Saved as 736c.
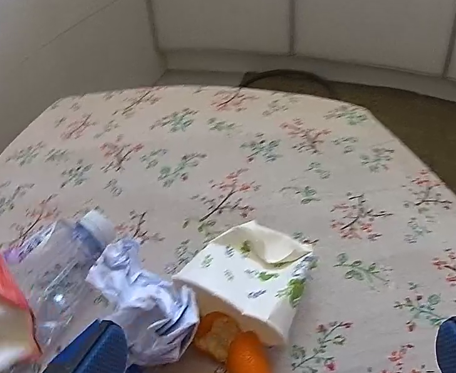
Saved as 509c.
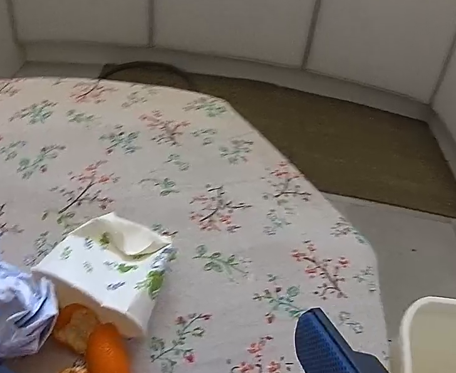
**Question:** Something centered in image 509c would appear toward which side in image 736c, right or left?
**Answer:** Right

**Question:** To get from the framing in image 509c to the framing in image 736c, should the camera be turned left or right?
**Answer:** Left

